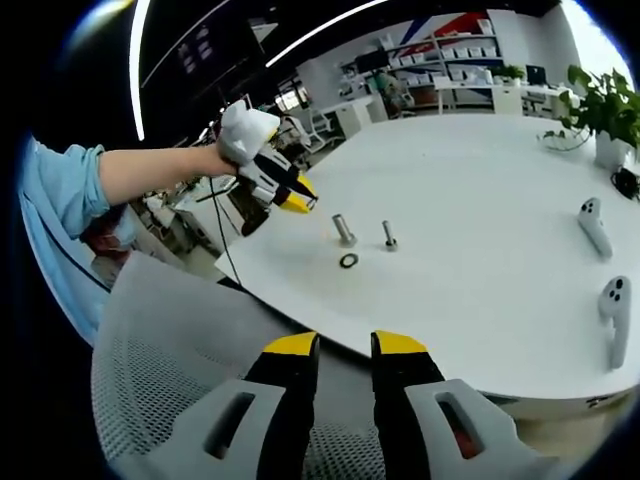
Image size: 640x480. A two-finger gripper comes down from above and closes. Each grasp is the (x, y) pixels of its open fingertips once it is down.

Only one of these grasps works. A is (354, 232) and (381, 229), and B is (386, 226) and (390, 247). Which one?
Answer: B

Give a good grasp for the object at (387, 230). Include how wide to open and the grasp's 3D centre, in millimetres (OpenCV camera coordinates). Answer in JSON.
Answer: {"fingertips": [[375, 237], [404, 236]], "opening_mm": 51, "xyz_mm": [87, -4, 345]}

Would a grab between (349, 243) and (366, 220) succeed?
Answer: No

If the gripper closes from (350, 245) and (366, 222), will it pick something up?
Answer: No

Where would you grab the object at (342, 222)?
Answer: [[333, 240], [347, 219]]

